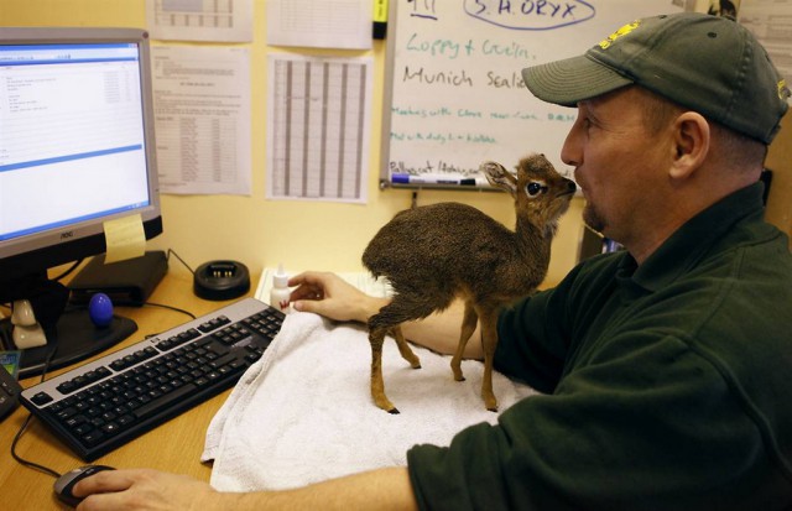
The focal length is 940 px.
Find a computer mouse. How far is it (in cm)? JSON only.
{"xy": [72, 480], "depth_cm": 111.8}
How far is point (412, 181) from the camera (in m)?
1.691
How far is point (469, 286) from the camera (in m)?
1.250
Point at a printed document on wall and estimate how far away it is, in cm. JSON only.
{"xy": [202, 119], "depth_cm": 165.0}
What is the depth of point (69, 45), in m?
1.358
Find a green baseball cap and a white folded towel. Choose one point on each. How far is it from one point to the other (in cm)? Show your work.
Green baseball cap: at (676, 72), depth ≈ 104.8 cm
White folded towel: at (338, 408), depth ≈ 128.4 cm
Offset across the image ≈ 56.8 cm
Depth offset = 128.4 − 104.8 = 23.6 cm
Total distance = √(offset across the image² + depth offset²) = √(56.8² + 23.6²) = 61.5 cm
